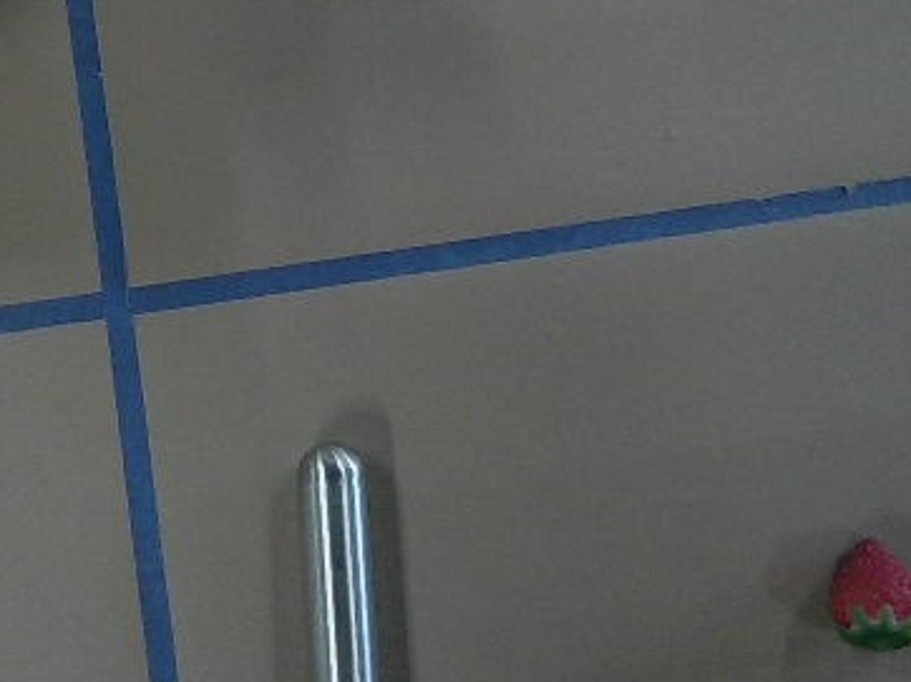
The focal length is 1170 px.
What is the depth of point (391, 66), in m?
0.424
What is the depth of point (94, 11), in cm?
42.5
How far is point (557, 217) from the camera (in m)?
0.420
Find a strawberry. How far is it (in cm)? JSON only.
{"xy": [877, 597], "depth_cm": 38.6}
